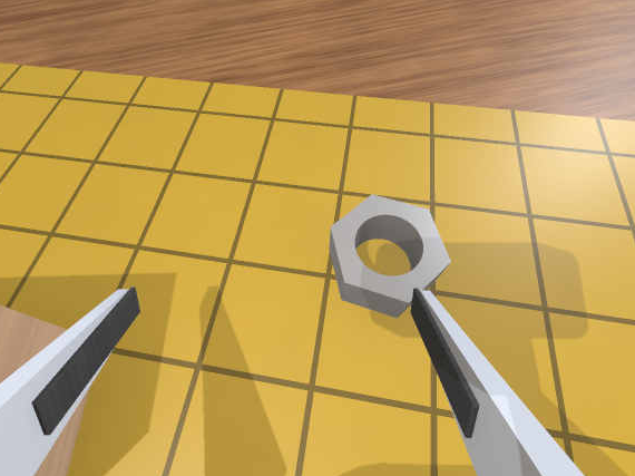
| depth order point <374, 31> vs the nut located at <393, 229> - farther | Point <374, 31> |
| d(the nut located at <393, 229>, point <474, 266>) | 0.037 m |
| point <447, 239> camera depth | 0.153 m |
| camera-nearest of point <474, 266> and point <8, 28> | Point <474, 266> |
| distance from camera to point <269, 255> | 0.149 m |
